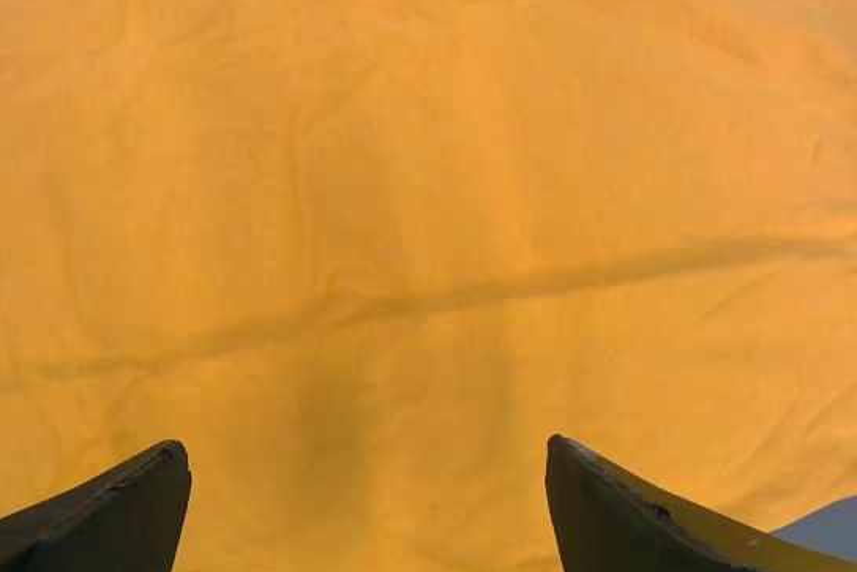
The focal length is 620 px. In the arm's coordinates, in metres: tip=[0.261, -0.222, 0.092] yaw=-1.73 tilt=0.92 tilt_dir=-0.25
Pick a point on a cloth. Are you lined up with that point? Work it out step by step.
Cloth: at (322, 203)
Where the gripper would land if lowered straight down: (341, 437)
Error right in the picture ~ -0.008 m
Error up in the picture ~ 0.085 m
Picture right, in the arm's axes = (cos(yaw), sin(yaw)) = (cos(-1.73), sin(-1.73)) = (-0.159, -0.987)
Picture up, in the arm's axes = (-sin(yaw), cos(yaw)) = (0.987, -0.159)
Move = error right * picture right + error up * picture up = -0.008 * (-0.159, -0.987) + 0.085 * (0.987, -0.159) = (0.085, -0.006) m
Target = tip + move = (0.261, -0.222) + (0.085, -0.006) = (0.346, -0.228) m
Distance to move = sqrt(0.085**2 + (-0.006)**2) = 0.085 m
Lined up (within 0.02 m)? 0.085 >= 0.02, so no
